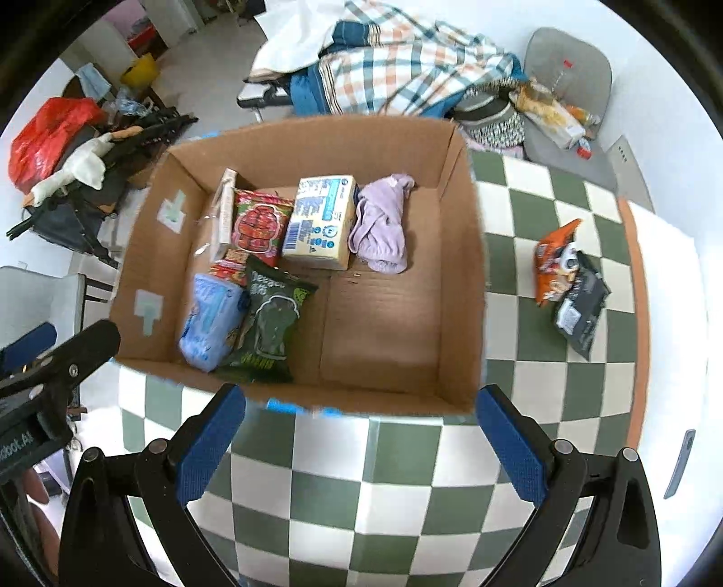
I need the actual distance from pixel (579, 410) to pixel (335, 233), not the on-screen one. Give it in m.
0.36 m
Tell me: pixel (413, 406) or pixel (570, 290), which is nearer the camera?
pixel (413, 406)
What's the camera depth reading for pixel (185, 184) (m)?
0.29 m
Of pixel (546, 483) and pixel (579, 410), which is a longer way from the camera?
pixel (579, 410)
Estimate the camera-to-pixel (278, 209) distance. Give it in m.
0.29 m
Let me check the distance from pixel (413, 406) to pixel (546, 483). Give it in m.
0.14 m
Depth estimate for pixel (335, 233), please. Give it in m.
0.25 m
